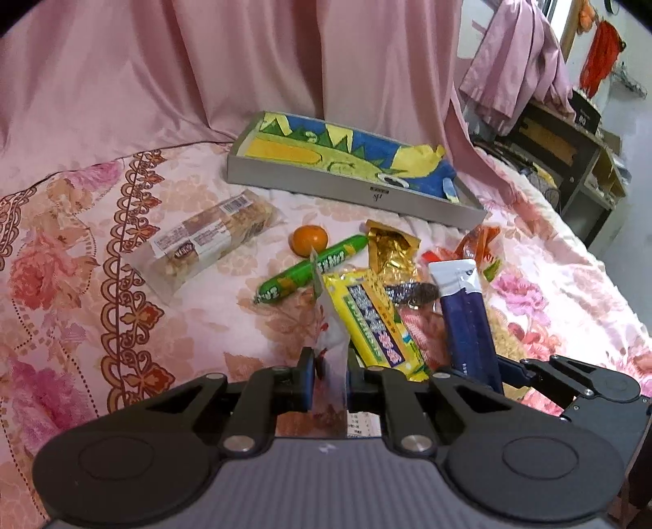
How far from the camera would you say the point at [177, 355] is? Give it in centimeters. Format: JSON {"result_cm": 17.5}
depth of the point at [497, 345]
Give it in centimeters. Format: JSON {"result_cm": 25.0}
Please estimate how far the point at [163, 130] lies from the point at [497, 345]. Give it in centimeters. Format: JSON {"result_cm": 53.5}
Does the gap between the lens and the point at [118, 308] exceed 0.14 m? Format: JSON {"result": true}
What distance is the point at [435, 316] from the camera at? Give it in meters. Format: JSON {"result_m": 0.263}
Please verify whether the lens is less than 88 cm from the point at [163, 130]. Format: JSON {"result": true}
